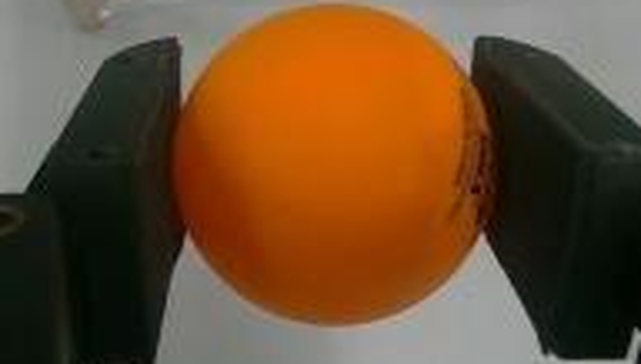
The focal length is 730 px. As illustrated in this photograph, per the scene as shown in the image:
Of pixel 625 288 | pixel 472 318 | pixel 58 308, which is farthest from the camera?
pixel 472 318

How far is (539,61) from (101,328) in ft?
0.218

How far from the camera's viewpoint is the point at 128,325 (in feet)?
0.269

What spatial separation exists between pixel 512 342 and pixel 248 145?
17.5 centimetres

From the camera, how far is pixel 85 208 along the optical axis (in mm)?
76

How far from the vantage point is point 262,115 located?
3.52 inches

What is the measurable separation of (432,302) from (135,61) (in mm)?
164

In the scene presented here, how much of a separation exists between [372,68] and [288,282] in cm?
2.9

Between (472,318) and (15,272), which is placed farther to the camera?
(472,318)

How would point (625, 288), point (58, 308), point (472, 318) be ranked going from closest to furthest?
point (58, 308), point (625, 288), point (472, 318)

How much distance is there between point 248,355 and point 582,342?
168mm

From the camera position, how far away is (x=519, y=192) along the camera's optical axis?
0.094 meters

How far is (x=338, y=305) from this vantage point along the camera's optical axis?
0.308 ft

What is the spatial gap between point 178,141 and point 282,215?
19 mm

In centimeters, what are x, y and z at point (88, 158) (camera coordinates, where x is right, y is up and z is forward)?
(-2.5, 0.3, 7.6)

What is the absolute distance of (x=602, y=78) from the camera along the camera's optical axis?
25.0cm

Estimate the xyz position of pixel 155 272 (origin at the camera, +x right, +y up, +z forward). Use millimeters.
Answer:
(-19, -10, 84)

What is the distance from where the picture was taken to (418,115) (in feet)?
0.295

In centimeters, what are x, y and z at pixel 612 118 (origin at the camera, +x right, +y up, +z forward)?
(3.3, 0.7, 8.4)

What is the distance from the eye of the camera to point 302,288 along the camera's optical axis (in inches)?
3.63

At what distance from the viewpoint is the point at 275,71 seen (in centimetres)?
9.2

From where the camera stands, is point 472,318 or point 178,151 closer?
point 178,151

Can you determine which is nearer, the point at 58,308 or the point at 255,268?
the point at 58,308
